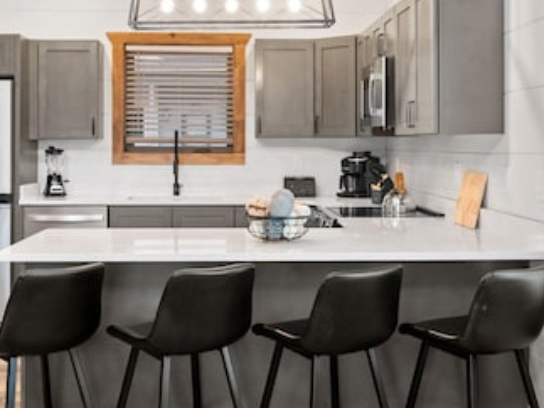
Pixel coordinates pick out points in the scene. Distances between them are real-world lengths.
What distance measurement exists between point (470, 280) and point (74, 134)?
3489mm

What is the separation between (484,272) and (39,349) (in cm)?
181

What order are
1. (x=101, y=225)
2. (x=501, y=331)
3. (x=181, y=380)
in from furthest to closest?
(x=101, y=225) → (x=181, y=380) → (x=501, y=331)

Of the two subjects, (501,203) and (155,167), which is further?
(155,167)

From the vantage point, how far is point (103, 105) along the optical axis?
6.10m

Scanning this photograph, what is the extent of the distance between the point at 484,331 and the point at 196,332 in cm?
100

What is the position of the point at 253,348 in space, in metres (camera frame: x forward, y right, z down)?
(3.33, -0.08, 0.60)

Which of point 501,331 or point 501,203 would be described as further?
point 501,203

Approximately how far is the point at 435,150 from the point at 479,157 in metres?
0.89

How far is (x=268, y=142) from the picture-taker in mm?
6217

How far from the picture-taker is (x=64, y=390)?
326 centimetres

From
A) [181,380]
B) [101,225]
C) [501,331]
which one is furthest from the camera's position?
[101,225]

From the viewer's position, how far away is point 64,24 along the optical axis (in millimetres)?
6047

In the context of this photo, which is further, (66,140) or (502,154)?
(66,140)

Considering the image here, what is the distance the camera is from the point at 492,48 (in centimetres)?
364

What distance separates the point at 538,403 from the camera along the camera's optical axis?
10.5 feet

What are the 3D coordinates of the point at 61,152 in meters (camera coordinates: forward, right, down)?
(6.04, -1.63, -0.40)

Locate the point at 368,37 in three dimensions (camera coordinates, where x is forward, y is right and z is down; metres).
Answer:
(5.26, 0.64, -1.12)

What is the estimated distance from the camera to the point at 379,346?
3273 millimetres

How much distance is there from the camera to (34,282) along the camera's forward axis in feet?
8.83

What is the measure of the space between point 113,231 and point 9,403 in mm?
1065

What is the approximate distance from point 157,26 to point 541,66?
181 centimetres

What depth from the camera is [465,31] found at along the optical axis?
362cm
